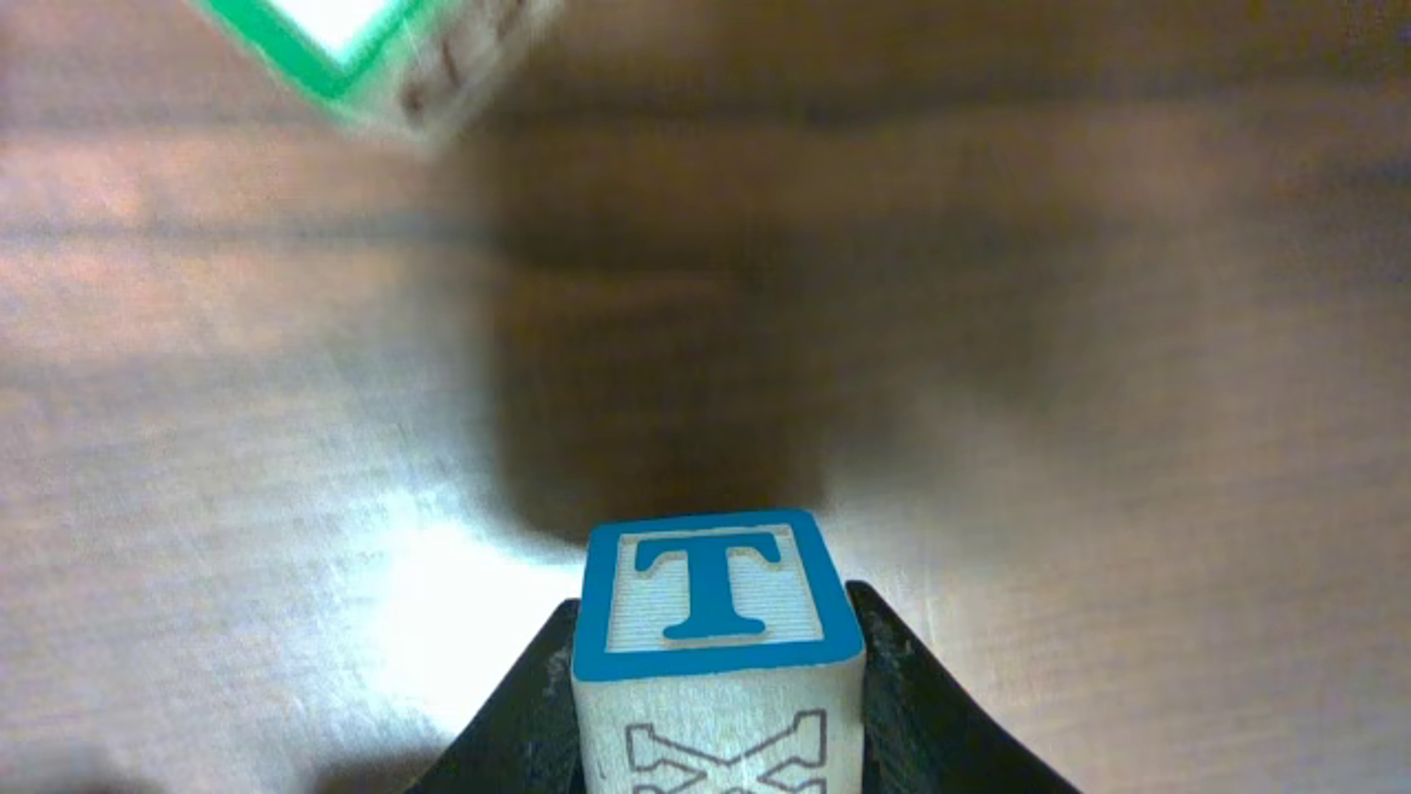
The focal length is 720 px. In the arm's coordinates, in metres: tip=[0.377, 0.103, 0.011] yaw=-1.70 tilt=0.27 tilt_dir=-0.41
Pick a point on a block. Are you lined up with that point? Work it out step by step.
Block: pixel (717, 638)
Where the gripper would land: (697, 656)
Offset right in the image ≈ 0.000 m
Offset up in the image ≈ 0.014 m
Image right, in the arm's axes = (cos(yaw), sin(yaw)) = (cos(-1.70), sin(-1.70)) = (-0.129, -0.992)
Image up, in the arm's axes = (-sin(yaw), cos(yaw)) = (0.992, -0.129)
Move = offset right × image right + offset up × image up = 0.000 × (-0.129, -0.992) + 0.014 × (0.992, -0.129) = (0.014, -0.002) m
New position = tip + move = (0.377, 0.103) + (0.014, -0.002) = (0.391, 0.101) m
Length of the move = √(0.014² + (-0.002)²) = 0.014 m
Lined up (within 0.02 m)? 0.014 < 0.02, so yes
